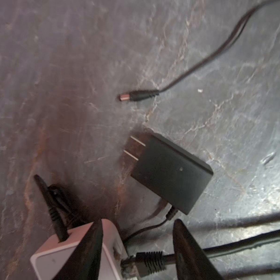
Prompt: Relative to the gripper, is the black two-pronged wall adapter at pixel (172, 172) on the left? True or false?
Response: False

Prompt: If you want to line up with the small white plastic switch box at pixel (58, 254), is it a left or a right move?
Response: Left

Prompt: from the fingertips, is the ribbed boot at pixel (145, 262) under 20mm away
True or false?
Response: False

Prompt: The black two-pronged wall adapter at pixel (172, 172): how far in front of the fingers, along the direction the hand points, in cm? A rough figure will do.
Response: 3cm

